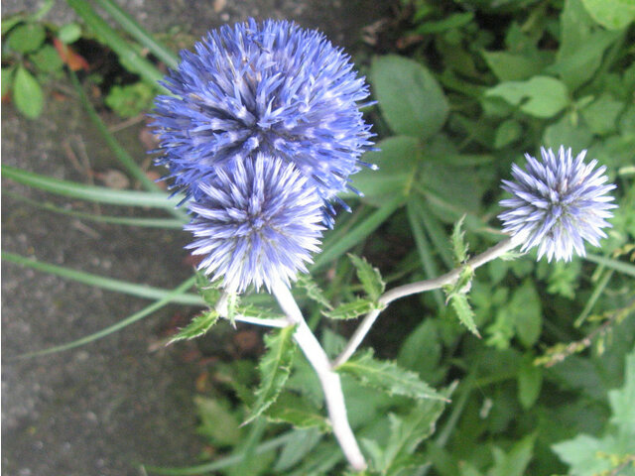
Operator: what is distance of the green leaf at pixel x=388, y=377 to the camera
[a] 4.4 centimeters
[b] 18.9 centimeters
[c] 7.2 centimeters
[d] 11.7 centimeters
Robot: b
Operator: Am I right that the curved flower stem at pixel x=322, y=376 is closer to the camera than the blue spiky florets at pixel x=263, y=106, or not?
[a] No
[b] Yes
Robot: a
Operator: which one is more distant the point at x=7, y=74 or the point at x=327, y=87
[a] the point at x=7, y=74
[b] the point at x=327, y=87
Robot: a
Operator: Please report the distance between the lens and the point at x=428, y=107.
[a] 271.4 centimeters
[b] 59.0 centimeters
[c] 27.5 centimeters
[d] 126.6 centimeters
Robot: c
